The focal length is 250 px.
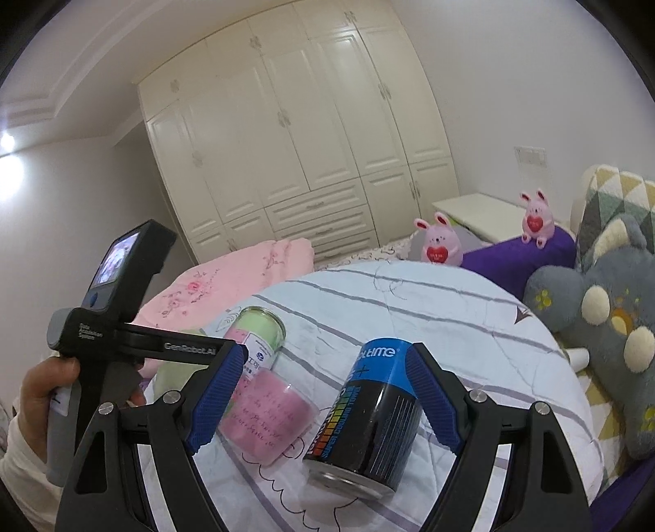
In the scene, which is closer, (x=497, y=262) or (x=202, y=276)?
(x=497, y=262)

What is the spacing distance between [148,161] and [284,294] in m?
3.702

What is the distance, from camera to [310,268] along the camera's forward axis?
1.313m

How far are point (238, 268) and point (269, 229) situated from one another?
0.809 meters

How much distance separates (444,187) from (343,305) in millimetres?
1900

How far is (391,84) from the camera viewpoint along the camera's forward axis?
4.759 feet

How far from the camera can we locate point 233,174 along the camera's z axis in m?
1.820

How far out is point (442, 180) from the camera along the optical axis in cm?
177.2

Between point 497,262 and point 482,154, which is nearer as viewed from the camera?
point 497,262

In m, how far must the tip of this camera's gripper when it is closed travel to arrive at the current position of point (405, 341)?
0.082

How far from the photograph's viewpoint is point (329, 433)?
13.4 centimetres

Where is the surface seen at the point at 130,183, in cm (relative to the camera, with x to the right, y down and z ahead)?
(-245.6, -124.0, 234.7)

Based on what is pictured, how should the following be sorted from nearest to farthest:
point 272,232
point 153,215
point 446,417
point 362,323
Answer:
point 446,417 < point 362,323 < point 272,232 < point 153,215

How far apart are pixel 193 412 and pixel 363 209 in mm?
1992

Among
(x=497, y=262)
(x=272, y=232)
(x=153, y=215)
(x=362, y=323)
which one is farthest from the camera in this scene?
(x=153, y=215)

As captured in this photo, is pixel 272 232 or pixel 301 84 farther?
pixel 272 232

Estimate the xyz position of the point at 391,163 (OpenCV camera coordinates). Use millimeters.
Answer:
(527, -908, 1751)

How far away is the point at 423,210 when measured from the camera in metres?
1.895

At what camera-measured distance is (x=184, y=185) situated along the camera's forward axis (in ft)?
6.058

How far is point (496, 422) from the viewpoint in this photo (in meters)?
0.057

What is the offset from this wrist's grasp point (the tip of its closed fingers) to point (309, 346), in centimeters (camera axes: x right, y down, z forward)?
(-1.8, 4.6, 18.0)

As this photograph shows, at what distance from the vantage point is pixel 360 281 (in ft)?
1.346

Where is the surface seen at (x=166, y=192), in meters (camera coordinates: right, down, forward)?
(-2.250, -1.262, 2.967)

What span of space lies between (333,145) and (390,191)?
565mm

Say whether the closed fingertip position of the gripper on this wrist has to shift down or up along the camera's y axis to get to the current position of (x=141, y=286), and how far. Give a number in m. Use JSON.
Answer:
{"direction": "up", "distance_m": 0.033}

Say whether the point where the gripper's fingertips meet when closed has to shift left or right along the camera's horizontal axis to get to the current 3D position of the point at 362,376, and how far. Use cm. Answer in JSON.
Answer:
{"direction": "right", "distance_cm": 2.6}

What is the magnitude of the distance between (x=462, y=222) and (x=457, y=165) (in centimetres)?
85.9
